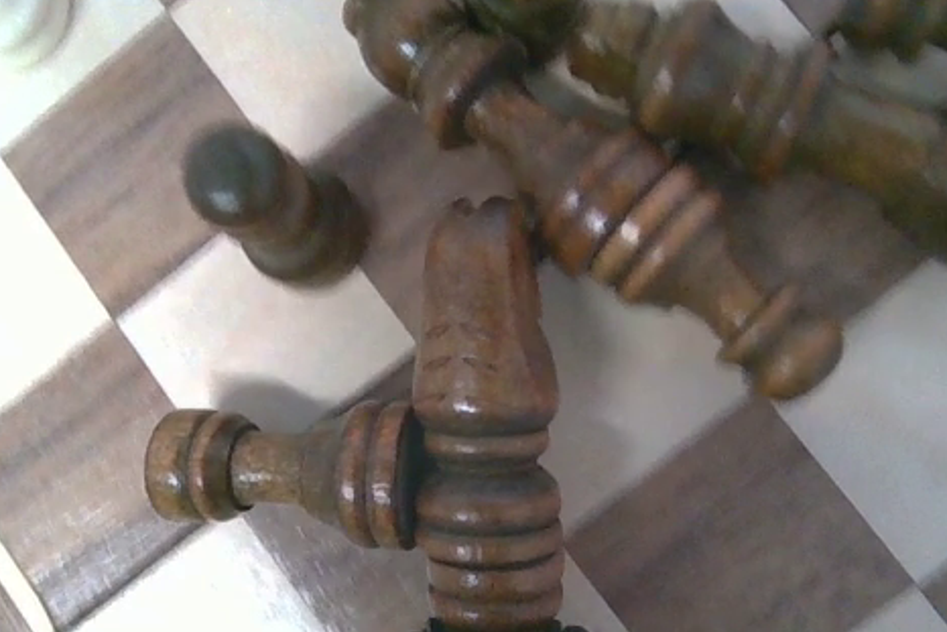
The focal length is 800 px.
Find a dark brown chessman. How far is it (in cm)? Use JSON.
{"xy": [624, 214], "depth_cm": 8.4}
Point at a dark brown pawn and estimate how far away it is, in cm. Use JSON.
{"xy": [295, 218], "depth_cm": 8.3}
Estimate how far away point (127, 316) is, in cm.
10.6
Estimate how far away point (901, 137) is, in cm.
8.2
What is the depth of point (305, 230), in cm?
8.8
